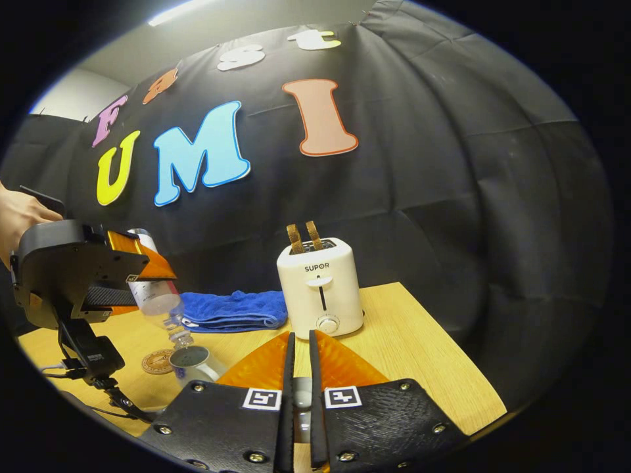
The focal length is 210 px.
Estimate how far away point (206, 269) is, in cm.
56.9
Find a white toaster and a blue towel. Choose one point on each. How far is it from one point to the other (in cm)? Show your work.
White toaster: at (317, 271), depth ≈ 29.2 cm
Blue towel: at (238, 313), depth ≈ 41.2 cm
Gap across the image ≈ 20.0 cm
Depth gap = 41.2 − 29.2 = 12.0 cm
Straight-line distance = √(gap across the image² + depth gap²) = √(20.0² + 12.0²) = 23.3 cm
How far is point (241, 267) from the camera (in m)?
0.559
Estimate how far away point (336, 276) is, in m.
0.292
